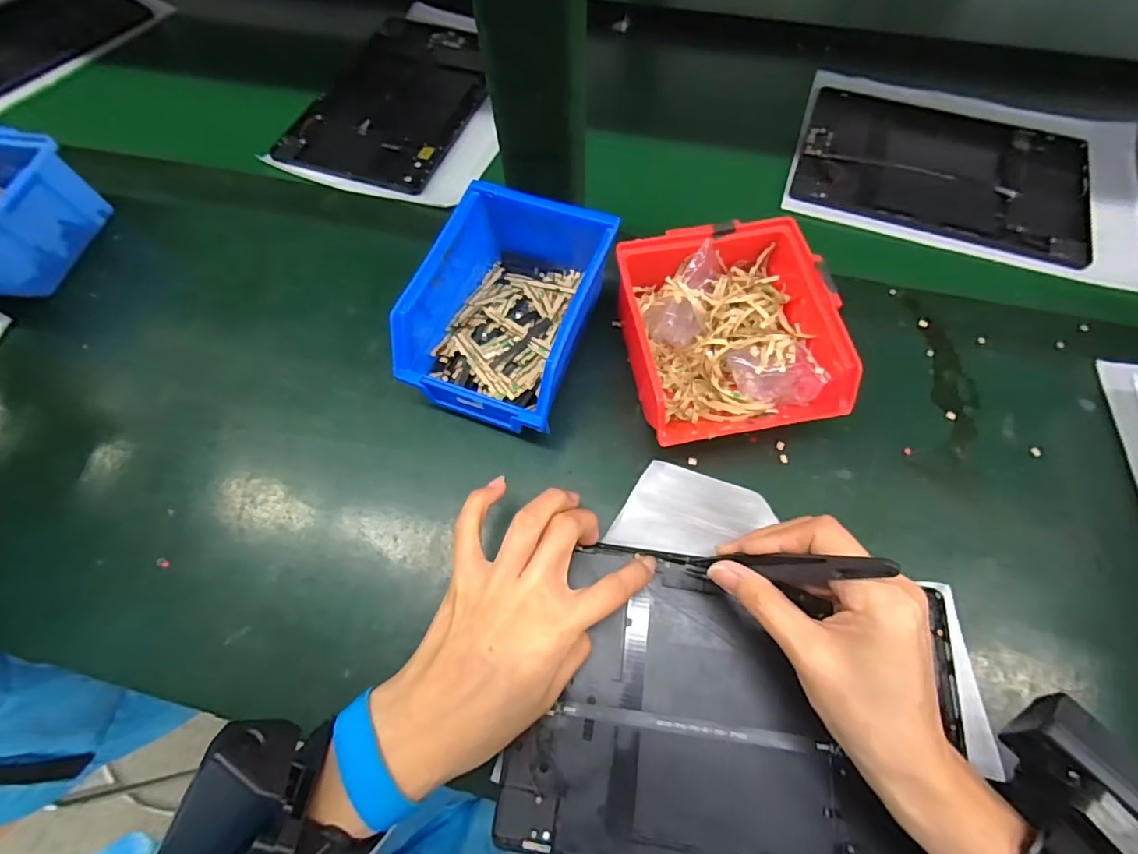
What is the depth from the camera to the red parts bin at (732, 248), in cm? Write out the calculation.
Edge pixels: (623, 342), (842, 303)
Actual size across the view ≈ 14.6 cm
Apparent size = √((842 − 623)² + (342 − 303)²) = 222 px
Focal length ≈ 500 px
Distance from the camera = focal length × actual size / apparent size = 500 × 14.6 / 222 = 32.9 cm
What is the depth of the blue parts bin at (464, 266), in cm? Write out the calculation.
Edge pixels: (535, 195), (454, 411)
Actual size across the view ≈ 15.7 cm
Apparent size = √((535 − 454)² + (411 − 195)²) = 231 px
Distance from the camera = focal length × actual size / apparent size = 500 × 15.7 / 231 = 34.0 cm
